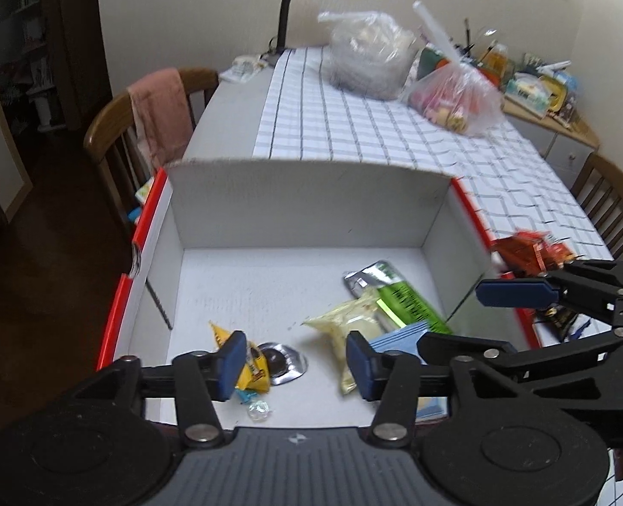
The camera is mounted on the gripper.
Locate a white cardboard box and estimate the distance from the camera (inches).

(300, 202), 12.0 in

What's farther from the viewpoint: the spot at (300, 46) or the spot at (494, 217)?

the spot at (300, 46)

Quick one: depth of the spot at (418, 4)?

16.3 in

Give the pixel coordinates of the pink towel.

(158, 108)

